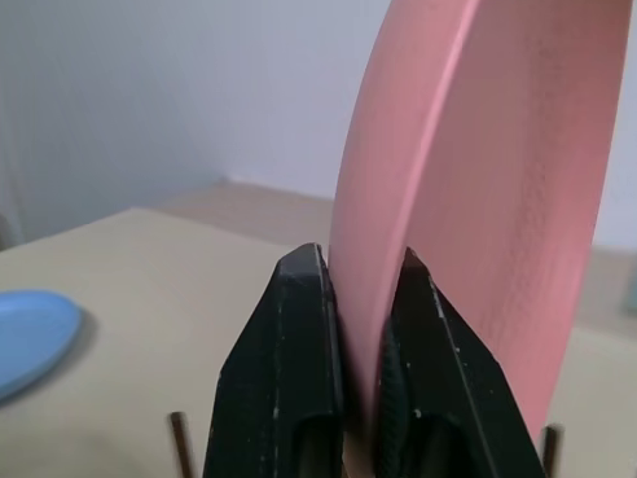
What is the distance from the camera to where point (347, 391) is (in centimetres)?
7.0

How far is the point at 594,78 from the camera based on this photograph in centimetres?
17.8

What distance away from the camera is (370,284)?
66mm

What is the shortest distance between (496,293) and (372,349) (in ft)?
0.45

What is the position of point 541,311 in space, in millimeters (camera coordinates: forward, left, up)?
(199, -85, -27)

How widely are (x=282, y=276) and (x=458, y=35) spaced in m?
0.04

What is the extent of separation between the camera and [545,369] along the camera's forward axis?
200 mm

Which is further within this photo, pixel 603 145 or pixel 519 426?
pixel 603 145

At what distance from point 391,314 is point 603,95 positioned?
16.0 cm

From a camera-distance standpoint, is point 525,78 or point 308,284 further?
point 525,78

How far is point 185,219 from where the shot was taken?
0.78 metres

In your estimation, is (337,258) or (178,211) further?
(178,211)

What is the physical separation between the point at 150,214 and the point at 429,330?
807 millimetres

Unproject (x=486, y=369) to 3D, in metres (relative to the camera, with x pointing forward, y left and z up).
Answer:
(0.064, -0.020, -0.016)

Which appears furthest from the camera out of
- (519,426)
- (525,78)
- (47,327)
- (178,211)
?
(178,211)

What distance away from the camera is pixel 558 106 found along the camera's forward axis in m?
0.18

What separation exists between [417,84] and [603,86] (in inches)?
5.95

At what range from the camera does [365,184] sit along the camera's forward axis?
67mm

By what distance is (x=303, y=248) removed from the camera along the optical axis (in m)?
0.08

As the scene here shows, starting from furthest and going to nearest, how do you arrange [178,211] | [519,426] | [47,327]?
[178,211] > [47,327] > [519,426]

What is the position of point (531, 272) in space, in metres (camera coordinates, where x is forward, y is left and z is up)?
(0.194, -0.079, -0.012)

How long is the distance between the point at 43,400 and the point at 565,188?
0.41 meters

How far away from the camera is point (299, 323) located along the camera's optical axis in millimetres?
66
